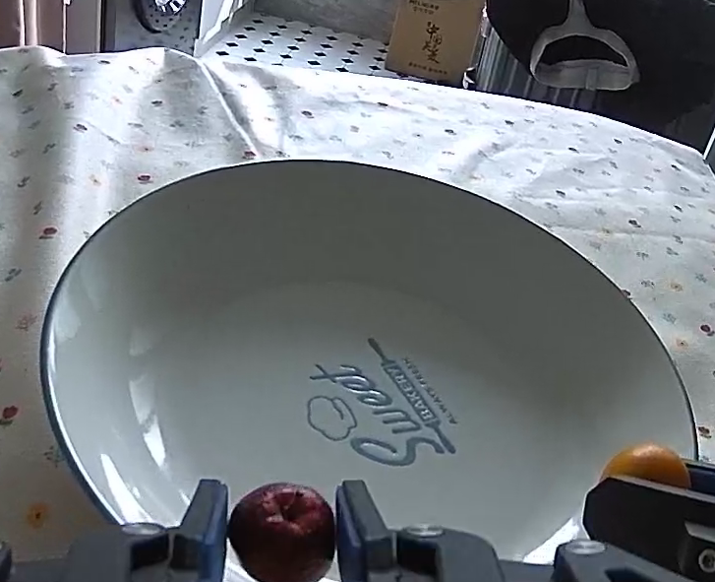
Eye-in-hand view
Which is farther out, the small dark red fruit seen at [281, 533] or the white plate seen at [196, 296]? The white plate.
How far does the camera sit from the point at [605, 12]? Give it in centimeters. 107.1 cm.
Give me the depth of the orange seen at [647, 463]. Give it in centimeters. 16.5 cm.
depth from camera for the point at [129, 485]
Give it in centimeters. 17.3 cm.
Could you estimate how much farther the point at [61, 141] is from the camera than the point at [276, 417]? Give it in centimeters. 9.0 cm.
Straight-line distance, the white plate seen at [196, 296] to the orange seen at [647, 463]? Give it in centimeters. 15.6 cm.
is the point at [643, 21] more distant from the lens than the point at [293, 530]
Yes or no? Yes.
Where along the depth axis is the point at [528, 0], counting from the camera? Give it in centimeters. 110.7 cm.
